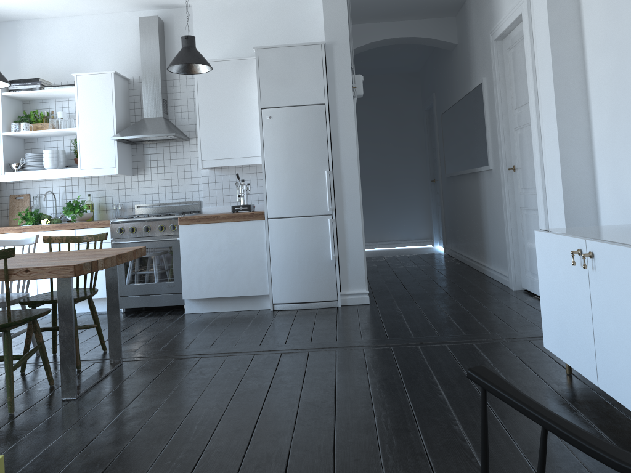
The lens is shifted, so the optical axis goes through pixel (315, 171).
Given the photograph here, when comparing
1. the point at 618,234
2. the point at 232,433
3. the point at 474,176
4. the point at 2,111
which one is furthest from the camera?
the point at 474,176

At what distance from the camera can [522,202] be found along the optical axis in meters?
4.87

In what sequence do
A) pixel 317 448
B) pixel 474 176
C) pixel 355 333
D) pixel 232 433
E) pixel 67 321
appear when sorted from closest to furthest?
1. pixel 317 448
2. pixel 232 433
3. pixel 67 321
4. pixel 355 333
5. pixel 474 176

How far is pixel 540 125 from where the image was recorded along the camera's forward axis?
418cm

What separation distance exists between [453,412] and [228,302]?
288 centimetres

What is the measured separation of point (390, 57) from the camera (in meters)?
8.56

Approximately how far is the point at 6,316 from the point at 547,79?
349 cm

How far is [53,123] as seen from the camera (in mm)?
5492

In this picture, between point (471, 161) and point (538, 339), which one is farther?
point (471, 161)

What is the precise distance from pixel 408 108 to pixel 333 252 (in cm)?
546

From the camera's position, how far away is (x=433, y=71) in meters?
8.42

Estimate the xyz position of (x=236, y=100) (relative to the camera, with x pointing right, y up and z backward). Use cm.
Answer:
(-76, 69, -523)

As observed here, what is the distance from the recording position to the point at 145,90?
5605 millimetres

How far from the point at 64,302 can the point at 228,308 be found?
2164 millimetres

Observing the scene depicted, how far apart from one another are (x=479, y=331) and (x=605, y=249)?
1.75m

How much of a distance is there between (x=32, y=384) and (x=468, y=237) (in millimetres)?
5122

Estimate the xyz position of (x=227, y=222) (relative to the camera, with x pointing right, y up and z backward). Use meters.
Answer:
(-0.79, -0.46, -4.86)

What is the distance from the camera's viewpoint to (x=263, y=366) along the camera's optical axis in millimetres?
3209

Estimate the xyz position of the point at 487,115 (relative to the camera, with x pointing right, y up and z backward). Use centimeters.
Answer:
(176, 58, -558)

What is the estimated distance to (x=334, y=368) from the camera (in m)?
3.09

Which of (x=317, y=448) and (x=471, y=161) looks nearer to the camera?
(x=317, y=448)

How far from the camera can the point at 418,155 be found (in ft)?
31.7

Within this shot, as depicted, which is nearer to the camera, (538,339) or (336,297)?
(538,339)
